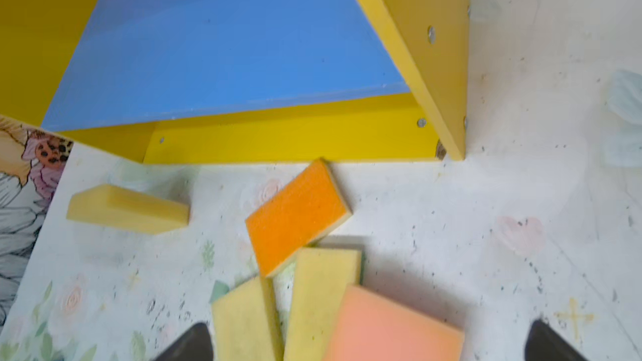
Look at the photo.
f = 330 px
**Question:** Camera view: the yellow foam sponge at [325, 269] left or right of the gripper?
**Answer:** left

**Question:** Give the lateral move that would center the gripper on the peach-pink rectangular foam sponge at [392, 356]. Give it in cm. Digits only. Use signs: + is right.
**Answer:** 2

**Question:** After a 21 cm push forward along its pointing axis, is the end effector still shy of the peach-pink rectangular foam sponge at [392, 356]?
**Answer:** no

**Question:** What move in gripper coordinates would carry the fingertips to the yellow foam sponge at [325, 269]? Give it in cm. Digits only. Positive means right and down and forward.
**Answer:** (-4, 16, 18)

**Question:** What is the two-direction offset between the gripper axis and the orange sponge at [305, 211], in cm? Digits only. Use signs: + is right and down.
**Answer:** (-6, 13)

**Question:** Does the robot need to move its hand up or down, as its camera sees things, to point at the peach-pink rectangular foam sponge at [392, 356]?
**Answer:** down

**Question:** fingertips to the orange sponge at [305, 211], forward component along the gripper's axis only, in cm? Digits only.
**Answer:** 23

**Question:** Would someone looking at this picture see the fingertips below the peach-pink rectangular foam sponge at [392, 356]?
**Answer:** no

